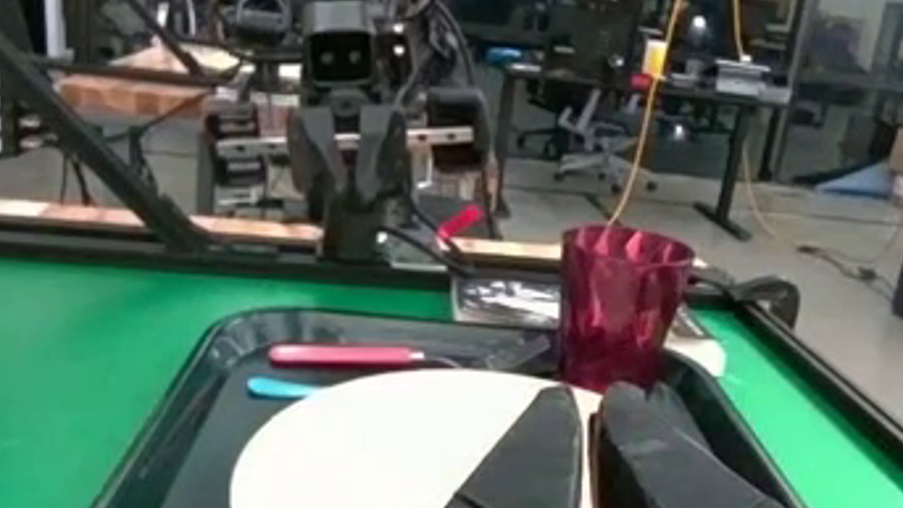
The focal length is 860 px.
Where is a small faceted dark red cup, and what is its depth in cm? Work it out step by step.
Pixel: (625, 267)
Endpoints: (562, 307), (675, 312)
Apparent size = √((675 - 562)² + (312 - 307)²) = 113 px
Real size ≈ 7.2 cm
Depth = focal length × real size / apparent size = 860 × 7.2 / 113 = 54.8 cm
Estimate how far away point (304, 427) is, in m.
0.431
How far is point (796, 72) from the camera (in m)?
4.737
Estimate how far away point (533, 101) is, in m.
4.408
